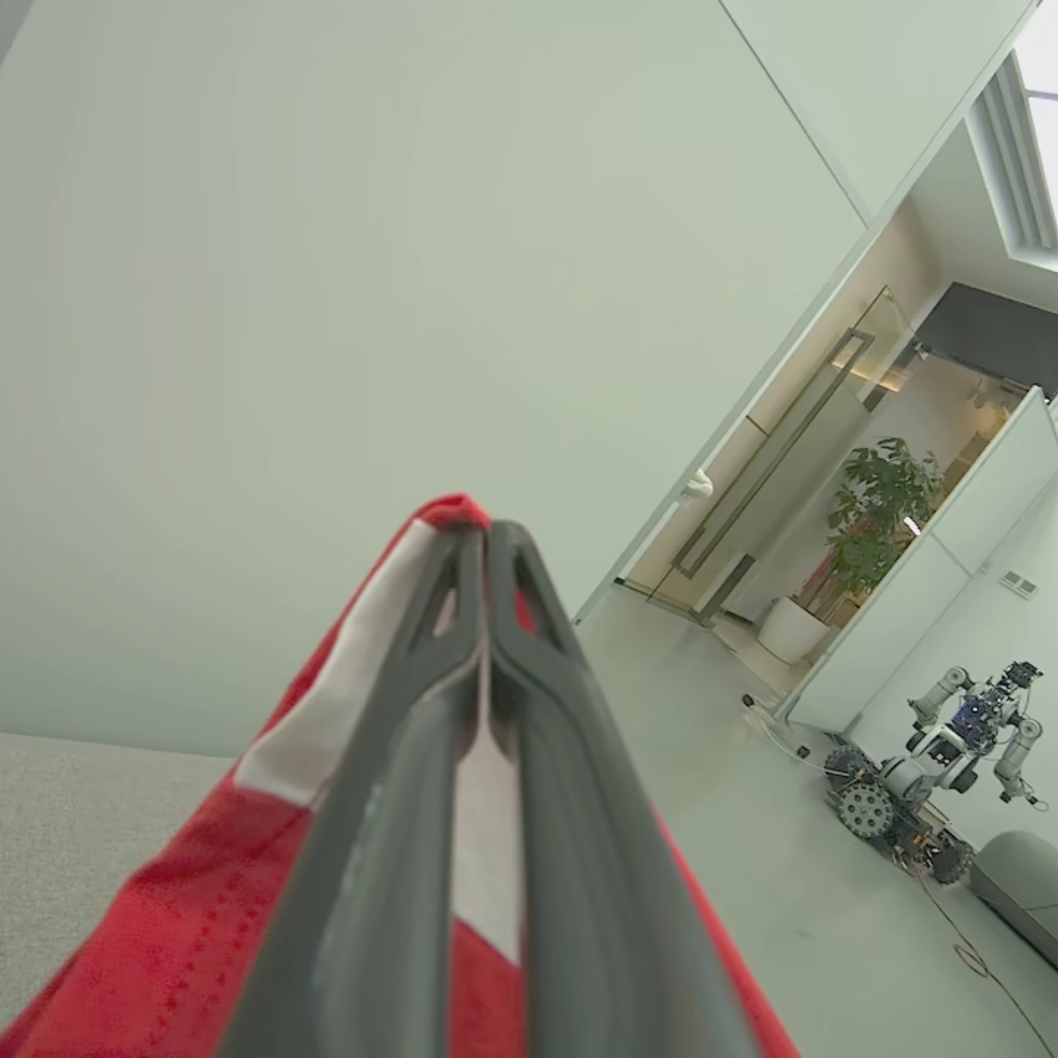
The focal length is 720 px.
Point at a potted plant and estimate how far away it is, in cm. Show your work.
Pixel: (886, 487)
Opposite edges: (802, 657), (908, 449)
Size in the image = √((908 - 802)² + (657 - 449)²) = 233 px
Actual size ≈ 131.0 cm
Depth = focal length · actual size / size in the image = 720 · 131.0 / 233 = 404.8 cm
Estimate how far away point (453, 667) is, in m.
0.079
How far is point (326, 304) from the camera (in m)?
0.703
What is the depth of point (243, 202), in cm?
62.6
